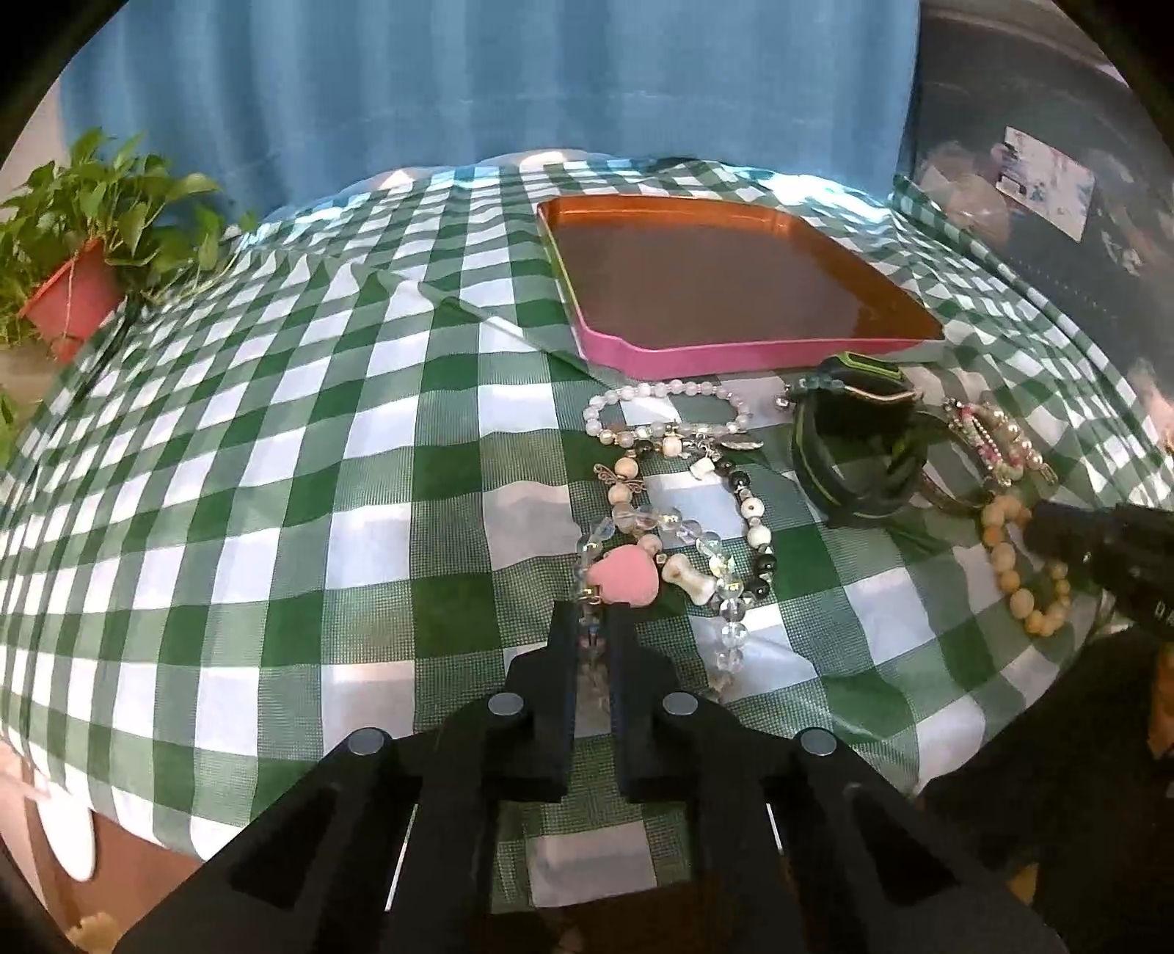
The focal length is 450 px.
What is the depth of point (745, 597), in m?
0.133
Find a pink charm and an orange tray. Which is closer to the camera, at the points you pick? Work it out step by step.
Pink charm: pixel (625, 574), depth ≈ 13.2 cm
Orange tray: pixel (670, 286), depth ≈ 25.7 cm
Compare the depths: 13.2 < 25.7
Closer to the camera: pink charm
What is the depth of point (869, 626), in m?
0.125
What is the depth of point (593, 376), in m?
0.195
